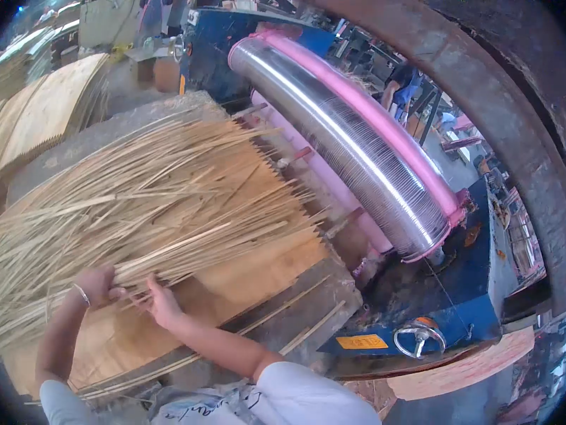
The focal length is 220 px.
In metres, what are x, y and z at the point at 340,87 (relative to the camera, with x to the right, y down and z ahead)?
(0.222, -0.479, 0.720)

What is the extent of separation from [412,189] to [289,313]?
53.6cm

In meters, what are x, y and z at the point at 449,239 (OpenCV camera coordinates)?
(0.652, 0.105, 0.667)

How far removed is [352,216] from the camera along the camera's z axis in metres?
0.864

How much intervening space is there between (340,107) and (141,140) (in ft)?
2.387

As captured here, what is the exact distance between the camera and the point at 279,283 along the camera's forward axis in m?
0.579

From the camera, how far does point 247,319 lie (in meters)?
0.537

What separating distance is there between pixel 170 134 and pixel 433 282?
1.026 m

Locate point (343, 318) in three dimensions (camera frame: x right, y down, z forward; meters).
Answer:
(0.192, 0.339, 0.619)

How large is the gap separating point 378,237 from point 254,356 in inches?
32.04

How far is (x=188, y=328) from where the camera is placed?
0.392 metres

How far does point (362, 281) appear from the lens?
114.7 cm

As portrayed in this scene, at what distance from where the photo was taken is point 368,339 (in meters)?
0.665

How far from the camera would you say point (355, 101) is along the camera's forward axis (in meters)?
0.698

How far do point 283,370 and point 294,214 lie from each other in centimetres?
45.8

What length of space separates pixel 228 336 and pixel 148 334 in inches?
7.61

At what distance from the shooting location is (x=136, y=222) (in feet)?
1.611

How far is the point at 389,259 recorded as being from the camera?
46.17 inches

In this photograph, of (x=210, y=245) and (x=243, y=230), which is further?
(x=243, y=230)
